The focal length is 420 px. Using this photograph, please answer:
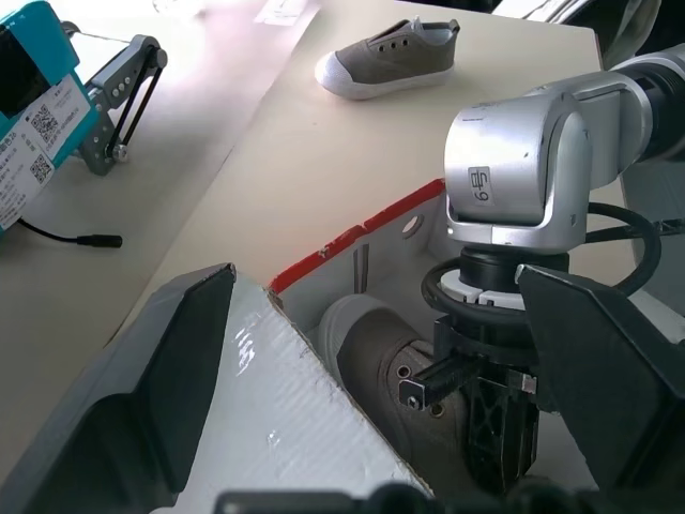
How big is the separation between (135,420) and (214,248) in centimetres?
29.2

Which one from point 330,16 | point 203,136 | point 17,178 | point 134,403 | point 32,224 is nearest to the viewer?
point 134,403

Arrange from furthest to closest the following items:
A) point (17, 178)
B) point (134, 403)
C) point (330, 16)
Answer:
point (330, 16), point (17, 178), point (134, 403)

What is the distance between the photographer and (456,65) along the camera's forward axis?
0.49 m

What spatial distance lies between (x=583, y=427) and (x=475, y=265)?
0.451ft

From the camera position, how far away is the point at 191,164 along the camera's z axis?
15.66 inches

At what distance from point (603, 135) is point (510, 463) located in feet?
0.57

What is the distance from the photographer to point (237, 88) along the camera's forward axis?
0.46m

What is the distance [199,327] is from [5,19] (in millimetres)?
279

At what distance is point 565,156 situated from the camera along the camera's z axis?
0.18m

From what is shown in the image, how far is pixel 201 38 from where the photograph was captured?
0.50 meters

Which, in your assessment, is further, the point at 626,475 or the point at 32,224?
the point at 32,224

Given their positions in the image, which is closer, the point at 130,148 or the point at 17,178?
the point at 17,178

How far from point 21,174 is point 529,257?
1.022ft

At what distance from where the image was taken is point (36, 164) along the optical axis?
28.2 centimetres

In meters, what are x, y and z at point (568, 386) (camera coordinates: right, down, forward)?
(0.045, 0.026, 0.083)

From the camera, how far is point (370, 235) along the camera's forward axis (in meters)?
0.28

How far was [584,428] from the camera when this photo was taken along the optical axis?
78mm

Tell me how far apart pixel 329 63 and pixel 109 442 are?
1.502 feet

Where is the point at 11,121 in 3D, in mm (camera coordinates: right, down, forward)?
(-206, -84, 258)

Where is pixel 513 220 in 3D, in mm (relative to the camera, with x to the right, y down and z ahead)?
(79, -17, 197)

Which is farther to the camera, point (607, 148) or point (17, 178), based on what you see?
point (17, 178)

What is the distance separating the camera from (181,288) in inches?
3.18
